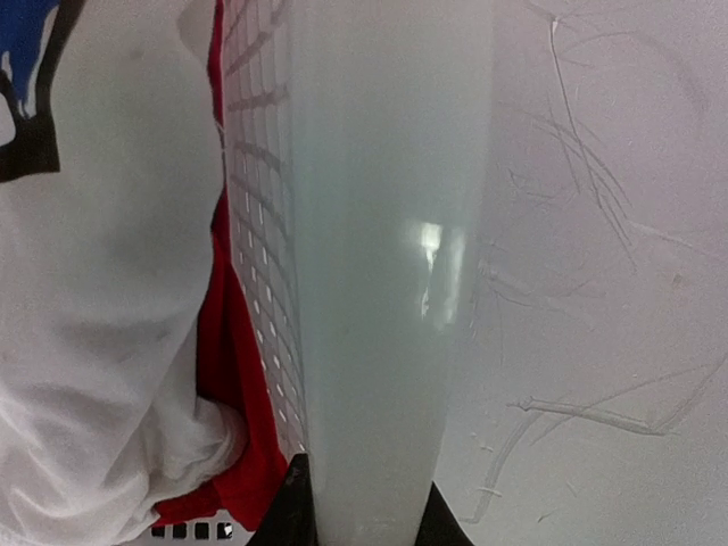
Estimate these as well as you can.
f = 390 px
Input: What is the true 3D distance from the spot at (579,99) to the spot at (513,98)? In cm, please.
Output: 3.8 cm
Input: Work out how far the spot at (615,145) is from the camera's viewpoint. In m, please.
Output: 0.136 m
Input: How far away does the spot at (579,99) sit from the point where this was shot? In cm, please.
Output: 14.7 cm
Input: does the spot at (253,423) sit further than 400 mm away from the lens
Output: No
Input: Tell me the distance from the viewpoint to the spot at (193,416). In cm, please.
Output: 16.8 cm
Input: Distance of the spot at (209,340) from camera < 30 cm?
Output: Yes
